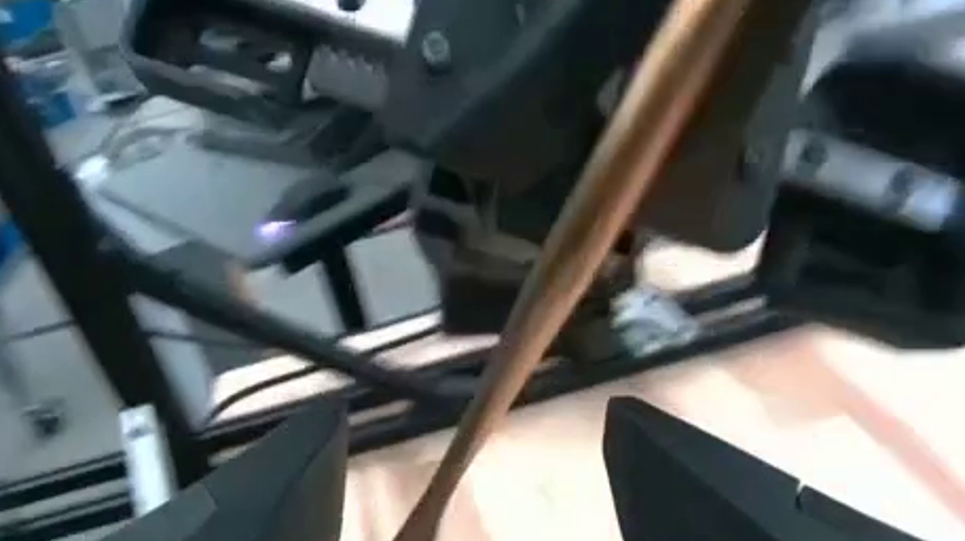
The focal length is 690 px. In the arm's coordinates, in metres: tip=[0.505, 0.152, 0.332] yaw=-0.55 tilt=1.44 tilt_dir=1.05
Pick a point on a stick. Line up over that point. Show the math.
Stick: pixel (667, 87)
Going straight down, the gripper lands: below the image
Error right in the image ≈ 0.037 m
Error up in the image ≈ 0.011 m
Image right, in the arm's axes = (cos(yaw), sin(yaw)) = (cos(-0.55), sin(-0.55)) = (0.853, -0.523)
Image up, in the arm's axes = (-sin(yaw), cos(yaw)) = (0.523, 0.853)
Move = error right × image right + error up × image up = 0.037 × (0.853, -0.523) + 0.011 × (0.523, 0.853) = (0.037, -0.010) m
Goal = tip + move = (0.505, 0.152) + (0.037, -0.010) = (0.542, 0.142) m
Distance to move = √(0.037² + (-0.010)²) = 0.038 m
Already lined up (within 0.02 m)? 0.038 ≥ 0.02, so no
